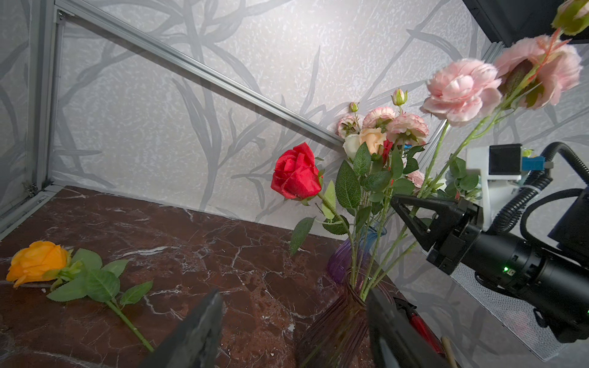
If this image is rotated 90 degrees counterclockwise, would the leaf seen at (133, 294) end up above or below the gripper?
below
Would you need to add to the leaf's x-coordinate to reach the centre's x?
yes
